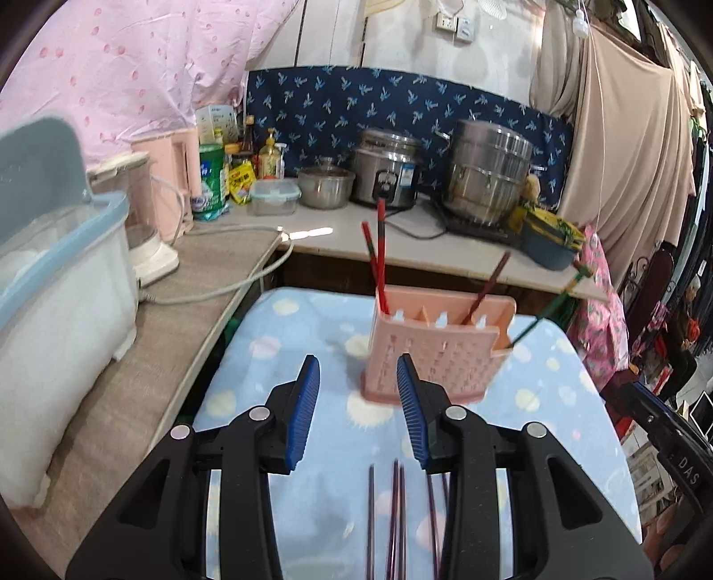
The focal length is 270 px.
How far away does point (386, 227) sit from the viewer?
766 mm

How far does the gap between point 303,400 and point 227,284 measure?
1.247 ft

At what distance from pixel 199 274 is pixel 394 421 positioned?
39.4 cm

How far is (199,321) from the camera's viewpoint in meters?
0.338

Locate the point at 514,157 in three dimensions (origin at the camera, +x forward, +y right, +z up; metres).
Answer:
(0.649, 0.468, 0.392)

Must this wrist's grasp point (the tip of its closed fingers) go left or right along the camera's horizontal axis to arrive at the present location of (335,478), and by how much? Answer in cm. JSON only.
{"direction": "left", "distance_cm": 2.4}

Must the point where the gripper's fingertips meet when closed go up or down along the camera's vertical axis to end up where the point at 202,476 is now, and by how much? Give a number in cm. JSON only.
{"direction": "down", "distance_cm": 2.1}

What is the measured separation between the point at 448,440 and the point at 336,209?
838mm

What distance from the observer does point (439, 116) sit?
0.906 m

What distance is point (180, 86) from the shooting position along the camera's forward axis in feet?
1.666

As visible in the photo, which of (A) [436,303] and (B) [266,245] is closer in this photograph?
(A) [436,303]

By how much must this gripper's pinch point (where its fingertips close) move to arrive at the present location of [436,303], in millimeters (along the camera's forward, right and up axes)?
(197, 97, 18)

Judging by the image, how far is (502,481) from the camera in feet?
0.812

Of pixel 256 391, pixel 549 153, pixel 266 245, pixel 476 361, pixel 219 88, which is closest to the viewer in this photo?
pixel 476 361

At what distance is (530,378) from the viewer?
1.296ft

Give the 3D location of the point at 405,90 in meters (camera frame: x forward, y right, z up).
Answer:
(0.856, 0.189, 0.778)

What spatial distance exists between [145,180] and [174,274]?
0.193 metres

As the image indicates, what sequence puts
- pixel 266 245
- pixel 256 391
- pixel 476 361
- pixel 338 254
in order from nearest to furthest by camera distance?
pixel 476 361 < pixel 256 391 < pixel 266 245 < pixel 338 254

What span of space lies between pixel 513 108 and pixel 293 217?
101.4 cm

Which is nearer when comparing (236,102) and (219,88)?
(219,88)

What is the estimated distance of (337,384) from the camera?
1.194ft

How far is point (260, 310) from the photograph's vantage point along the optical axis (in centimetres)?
47.2

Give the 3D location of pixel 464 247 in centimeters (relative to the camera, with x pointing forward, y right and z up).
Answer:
(73.9, 30.7, 11.9)

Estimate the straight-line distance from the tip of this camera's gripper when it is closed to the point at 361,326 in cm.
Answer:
34.0

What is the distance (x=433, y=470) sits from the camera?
0.064m

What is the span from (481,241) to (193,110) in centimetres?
108.7

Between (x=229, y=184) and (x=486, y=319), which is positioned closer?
(x=486, y=319)
